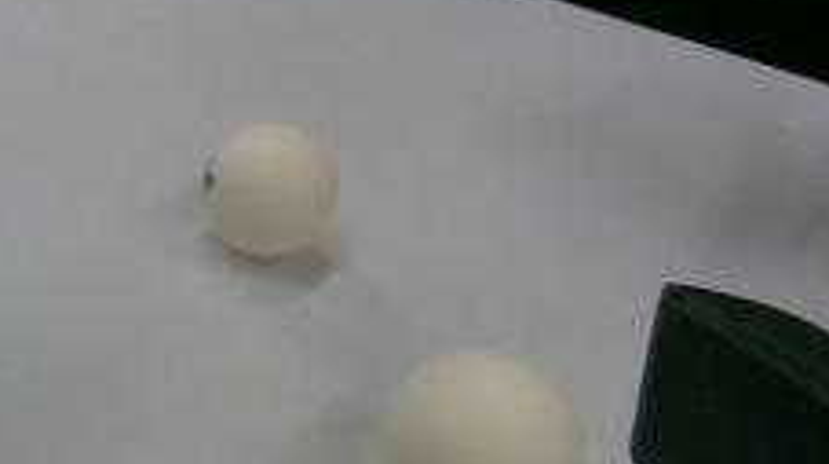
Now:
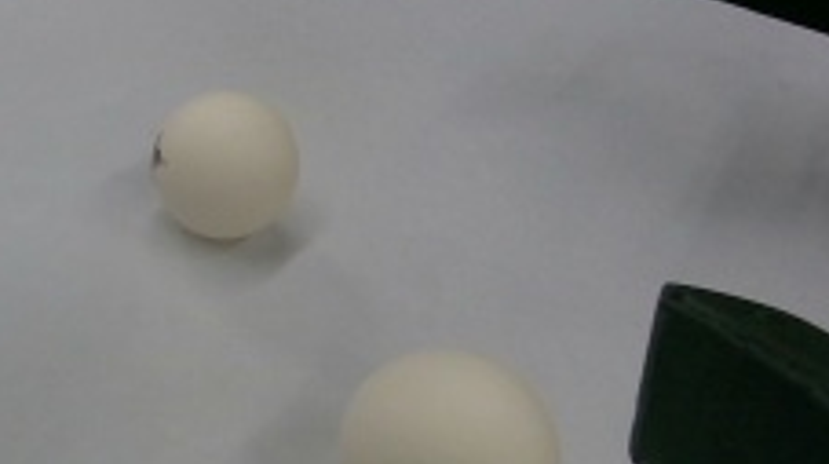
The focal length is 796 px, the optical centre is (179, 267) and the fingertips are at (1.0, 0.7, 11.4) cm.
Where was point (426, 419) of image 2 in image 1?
[464, 406]
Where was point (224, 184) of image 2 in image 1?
[271, 205]
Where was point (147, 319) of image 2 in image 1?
[197, 327]
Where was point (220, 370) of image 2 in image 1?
[266, 373]
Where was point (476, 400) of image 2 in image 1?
[509, 392]
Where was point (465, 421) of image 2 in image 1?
[499, 409]
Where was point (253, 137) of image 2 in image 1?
[298, 164]
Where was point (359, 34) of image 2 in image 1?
[387, 77]
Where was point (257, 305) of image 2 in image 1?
[297, 316]
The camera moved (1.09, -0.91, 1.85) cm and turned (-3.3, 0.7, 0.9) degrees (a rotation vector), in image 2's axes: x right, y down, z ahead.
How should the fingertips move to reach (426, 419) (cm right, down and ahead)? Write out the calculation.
Same point in image 1: (464, 406)
Lens distortion: small
Without the rotation = (464, 406) rotated by (3.3, -0.7, -0.9) degrees = (453, 354)
Parallax in y = 354 - 419 = -65 px
Pixels from centre = 354 - 267 = 87 px
Depth = (focal length * move down - pixels from centre * move ahead) / parallax = (796 * (-0.91) - 87 * 1.85) / (-65) = (-724.36 - 160.95) / (-65) = -885.31 / (-65) = 13.6 cm
Right of the camera = (x - centre x) * depth / focal length = (426 - 179) * 13.6 / 796 = 4.2 cm
Down from the camera = (y - centre y) * depth / focal length = (419 - 267) * 13.6 / 796 = 2.6 cm
From the fingertips = (right, down, depth) - fingertips = (4.2, 2.6, 13.6) - (1.0, 0.7, 11.4) = (3.2, 1.9, 2.2) cm
Would closing now pinch that exact spot? no
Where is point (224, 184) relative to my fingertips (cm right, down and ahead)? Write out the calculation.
Same point in image 1: (271, 205)
Lens distortion: small
Without the rotation = (271, 205) rotated by (3.3, -0.7, -0.9) degrees = (260, 157)
Parallax in x = 260 - 224 = 36 px
Pixels from centre = 260 - 179 = 81 px
Depth = (focal length * move right - pixels from centre * move ahead) / parallax = (796 * 1.09 - 81 * 1.85) / 36 = (867.64 - 149.85) / 36 = 717.79 / 36 = 19.9 cm
Right of the camera = (x - centre x) * depth / focal length = (224 - 179) * 19.9 / 796 = 1.1 cm
Down from the camera = (y - centre y) * depth / focal length = (184 - 267) * 19.9 / 796 = -2.1 cm
From the fingertips = (right, down, depth) - fingertips = (1.1, -2.1, 19.9) - (1.0, 0.7, 11.4) = (0.1, -2.8, 8.5) cm
Would closing now pinch that exact spot? no
